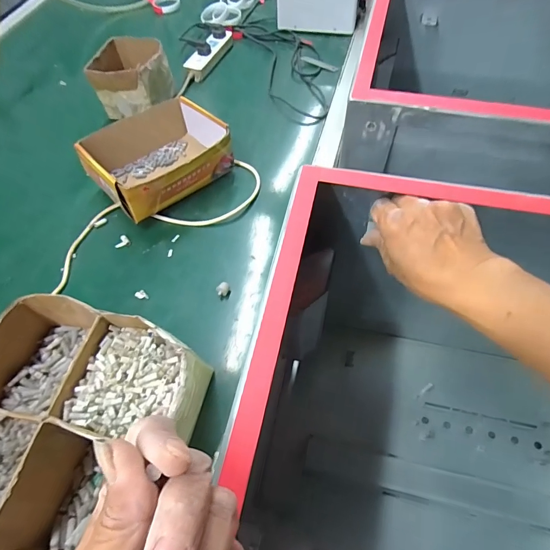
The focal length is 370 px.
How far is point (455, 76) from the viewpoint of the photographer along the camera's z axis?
585 mm

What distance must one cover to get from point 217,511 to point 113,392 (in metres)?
0.342

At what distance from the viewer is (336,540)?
1.372ft

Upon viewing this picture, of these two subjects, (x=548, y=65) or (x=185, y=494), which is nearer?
(x=185, y=494)

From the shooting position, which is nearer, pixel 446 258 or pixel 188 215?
pixel 446 258

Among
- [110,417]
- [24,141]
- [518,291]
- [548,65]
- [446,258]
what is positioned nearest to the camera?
[518,291]

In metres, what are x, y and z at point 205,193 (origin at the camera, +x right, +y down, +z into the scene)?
(-0.136, -0.158, 0.719)

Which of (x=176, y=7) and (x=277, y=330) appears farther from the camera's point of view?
(x=176, y=7)

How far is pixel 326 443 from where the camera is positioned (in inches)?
19.05

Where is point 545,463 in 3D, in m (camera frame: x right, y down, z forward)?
(0.334, 0.233, 0.455)

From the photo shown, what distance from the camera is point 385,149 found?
0.387 meters

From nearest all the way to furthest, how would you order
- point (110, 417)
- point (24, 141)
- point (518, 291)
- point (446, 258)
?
point (518, 291)
point (446, 258)
point (110, 417)
point (24, 141)

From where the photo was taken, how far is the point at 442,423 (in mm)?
490

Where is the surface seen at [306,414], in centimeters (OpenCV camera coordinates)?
(4.3, 19.1, 50.4)

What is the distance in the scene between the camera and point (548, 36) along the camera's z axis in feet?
1.662

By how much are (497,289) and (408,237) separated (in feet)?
0.218

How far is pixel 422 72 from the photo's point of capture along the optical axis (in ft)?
1.938

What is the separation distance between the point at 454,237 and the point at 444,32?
443 mm

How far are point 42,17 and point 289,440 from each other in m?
1.251

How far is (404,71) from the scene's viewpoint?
0.594m

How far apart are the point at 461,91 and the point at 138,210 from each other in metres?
0.574

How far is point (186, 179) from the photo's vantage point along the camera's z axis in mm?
660

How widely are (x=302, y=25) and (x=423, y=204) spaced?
931 millimetres
